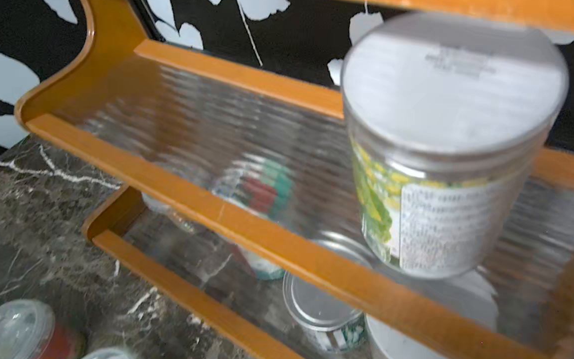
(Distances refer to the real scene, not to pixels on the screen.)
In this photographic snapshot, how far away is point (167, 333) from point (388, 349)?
0.850 feet

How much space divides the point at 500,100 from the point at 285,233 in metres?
0.142

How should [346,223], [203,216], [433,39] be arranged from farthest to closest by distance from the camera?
[203,216]
[346,223]
[433,39]

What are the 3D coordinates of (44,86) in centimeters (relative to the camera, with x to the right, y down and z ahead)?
(-22.3, -8.1, 36.5)

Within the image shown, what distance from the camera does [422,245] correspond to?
0.149 meters

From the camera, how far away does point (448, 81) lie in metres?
0.120

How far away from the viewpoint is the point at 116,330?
388mm

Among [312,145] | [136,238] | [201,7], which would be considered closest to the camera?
[312,145]

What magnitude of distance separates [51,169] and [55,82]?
0.271 metres

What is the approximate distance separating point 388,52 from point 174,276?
0.330 metres

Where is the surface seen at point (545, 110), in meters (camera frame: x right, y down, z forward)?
(0.087, -0.022, 0.100)

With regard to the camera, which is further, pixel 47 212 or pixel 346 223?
pixel 47 212

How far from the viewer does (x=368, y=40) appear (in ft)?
0.474

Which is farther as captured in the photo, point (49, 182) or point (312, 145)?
point (49, 182)

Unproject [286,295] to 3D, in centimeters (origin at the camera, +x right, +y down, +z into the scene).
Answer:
(0.2, 8.9, 27.6)

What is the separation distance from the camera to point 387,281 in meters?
0.178

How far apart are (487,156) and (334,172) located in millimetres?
141

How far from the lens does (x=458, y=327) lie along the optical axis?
0.152m

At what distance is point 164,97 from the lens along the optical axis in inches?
13.70

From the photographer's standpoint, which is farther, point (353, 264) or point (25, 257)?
point (25, 257)

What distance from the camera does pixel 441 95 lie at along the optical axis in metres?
0.116

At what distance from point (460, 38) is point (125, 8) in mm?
368

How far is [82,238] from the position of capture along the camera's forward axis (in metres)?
0.484
